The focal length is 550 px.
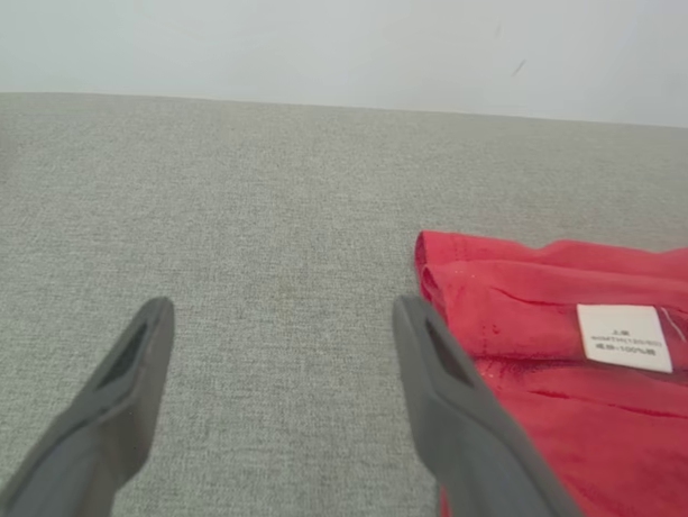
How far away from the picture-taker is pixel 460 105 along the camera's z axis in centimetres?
64.2

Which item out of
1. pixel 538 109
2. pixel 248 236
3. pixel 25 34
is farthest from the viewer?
pixel 538 109

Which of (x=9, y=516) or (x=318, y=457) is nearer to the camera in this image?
(x=9, y=516)

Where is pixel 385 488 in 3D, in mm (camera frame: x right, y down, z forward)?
(13, 75, 174)

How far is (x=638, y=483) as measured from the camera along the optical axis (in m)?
0.169

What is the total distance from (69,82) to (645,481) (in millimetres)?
633

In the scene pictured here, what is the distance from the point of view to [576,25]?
1.996ft

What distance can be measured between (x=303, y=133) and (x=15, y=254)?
0.205 m

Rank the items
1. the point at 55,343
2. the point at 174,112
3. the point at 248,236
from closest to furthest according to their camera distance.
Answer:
1. the point at 55,343
2. the point at 248,236
3. the point at 174,112

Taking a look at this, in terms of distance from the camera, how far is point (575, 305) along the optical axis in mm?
212

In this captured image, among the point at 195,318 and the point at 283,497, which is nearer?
the point at 283,497

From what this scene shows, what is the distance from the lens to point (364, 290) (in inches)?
9.48

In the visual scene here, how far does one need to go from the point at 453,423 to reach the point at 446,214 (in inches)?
8.83

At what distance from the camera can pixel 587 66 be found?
63.3cm

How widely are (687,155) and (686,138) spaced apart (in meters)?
0.050

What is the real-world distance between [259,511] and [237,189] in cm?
18.4

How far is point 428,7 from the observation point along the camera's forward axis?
1.917 ft

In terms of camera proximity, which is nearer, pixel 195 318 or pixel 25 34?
pixel 195 318

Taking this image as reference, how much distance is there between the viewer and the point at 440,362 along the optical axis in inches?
3.57

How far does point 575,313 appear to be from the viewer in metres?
0.210

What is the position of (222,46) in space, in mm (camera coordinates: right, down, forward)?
(-132, -228, 584)

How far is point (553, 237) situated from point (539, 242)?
0.011 meters

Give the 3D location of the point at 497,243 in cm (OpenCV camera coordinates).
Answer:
(6.8, -0.6, 25.5)
